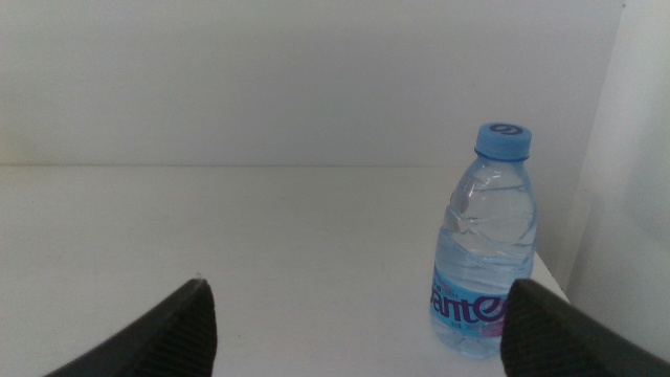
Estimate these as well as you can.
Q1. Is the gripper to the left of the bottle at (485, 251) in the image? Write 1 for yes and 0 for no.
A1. 1

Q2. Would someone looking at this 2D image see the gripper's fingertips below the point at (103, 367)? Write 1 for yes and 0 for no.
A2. 0

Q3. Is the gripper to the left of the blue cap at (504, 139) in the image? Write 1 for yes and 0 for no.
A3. 1

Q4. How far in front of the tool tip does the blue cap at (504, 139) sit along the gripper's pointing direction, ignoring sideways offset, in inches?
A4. 6.6 inches

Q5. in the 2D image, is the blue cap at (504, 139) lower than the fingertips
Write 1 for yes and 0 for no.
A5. 0

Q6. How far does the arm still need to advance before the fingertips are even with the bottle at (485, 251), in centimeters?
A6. 16.7 centimeters

